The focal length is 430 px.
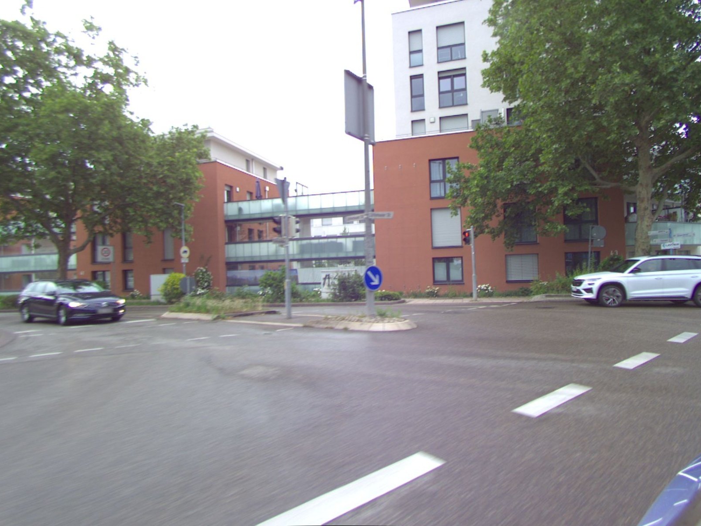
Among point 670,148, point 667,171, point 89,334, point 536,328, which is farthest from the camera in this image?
point 670,148

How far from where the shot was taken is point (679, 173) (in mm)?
21657

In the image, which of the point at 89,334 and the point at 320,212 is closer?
the point at 89,334

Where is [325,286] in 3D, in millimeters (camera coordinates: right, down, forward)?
(-1440, 1277, 24634)

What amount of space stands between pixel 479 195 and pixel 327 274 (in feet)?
31.9

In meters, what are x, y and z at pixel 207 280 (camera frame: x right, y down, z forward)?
(-9.91, 1.16, 29.87)

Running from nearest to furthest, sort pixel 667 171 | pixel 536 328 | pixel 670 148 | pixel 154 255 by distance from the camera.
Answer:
pixel 536 328
pixel 667 171
pixel 670 148
pixel 154 255

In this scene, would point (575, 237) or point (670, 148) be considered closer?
point (670, 148)

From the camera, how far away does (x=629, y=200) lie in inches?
1035

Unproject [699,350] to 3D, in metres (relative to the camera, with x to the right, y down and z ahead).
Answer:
(5.75, 1.40, 7.30)

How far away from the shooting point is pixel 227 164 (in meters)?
31.3

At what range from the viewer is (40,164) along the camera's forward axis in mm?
19715

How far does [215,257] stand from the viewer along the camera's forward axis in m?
30.0

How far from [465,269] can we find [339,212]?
8.70 meters

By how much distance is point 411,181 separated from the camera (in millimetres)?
26349

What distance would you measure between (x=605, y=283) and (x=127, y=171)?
24.4 meters

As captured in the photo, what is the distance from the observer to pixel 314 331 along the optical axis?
33.0 feet

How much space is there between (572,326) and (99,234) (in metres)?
28.6

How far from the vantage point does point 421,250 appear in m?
26.2

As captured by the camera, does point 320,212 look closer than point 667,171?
No

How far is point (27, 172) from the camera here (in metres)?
22.8

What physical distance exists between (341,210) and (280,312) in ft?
47.4

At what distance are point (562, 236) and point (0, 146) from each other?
95.1 feet
